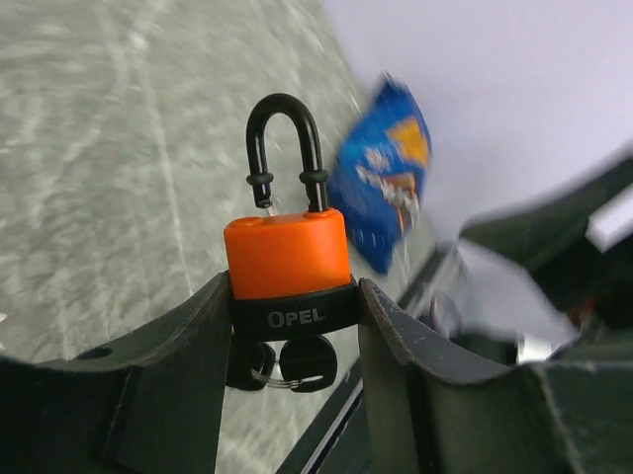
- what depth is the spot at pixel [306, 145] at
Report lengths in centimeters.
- 13.1 cm
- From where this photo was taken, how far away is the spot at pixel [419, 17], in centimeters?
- 60.4 cm
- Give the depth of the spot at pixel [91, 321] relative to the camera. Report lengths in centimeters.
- 29.5 cm
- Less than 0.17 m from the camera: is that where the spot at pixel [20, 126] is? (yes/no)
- no
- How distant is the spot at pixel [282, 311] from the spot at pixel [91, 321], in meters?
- 0.234 m
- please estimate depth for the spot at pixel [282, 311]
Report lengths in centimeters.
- 13.0 cm
